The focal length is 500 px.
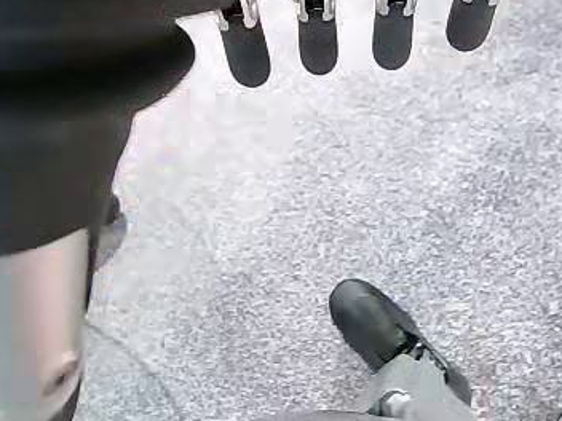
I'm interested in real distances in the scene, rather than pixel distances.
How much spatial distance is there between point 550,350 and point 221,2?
58.6 cm

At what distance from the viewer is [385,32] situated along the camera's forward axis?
0.16 meters

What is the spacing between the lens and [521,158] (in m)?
0.60

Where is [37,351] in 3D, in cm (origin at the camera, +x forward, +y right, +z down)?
(10.6, -4.6, 2.7)

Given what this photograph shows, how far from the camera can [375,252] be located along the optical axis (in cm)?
61.2

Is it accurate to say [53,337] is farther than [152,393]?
No

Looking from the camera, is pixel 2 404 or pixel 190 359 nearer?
pixel 2 404

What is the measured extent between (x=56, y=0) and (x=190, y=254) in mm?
644

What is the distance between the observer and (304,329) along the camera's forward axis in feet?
2.00

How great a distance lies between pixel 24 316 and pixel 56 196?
3.2cm

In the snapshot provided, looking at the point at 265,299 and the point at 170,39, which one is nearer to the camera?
the point at 170,39

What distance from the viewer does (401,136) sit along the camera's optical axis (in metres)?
0.65

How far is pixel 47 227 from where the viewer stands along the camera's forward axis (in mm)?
82

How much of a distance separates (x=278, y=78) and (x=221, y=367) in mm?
395

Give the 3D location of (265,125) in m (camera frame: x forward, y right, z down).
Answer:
(0.707, -0.020, -0.121)

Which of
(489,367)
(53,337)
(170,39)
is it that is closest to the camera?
(170,39)

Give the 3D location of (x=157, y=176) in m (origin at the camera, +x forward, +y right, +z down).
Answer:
(0.729, -0.170, -0.049)

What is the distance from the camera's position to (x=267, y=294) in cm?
63.5

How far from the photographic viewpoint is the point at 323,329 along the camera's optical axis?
603 millimetres

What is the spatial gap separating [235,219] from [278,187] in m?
0.07

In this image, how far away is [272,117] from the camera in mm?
708

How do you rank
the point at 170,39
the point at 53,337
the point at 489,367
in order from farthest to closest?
the point at 489,367 > the point at 53,337 > the point at 170,39

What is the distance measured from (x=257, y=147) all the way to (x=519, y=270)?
374 millimetres
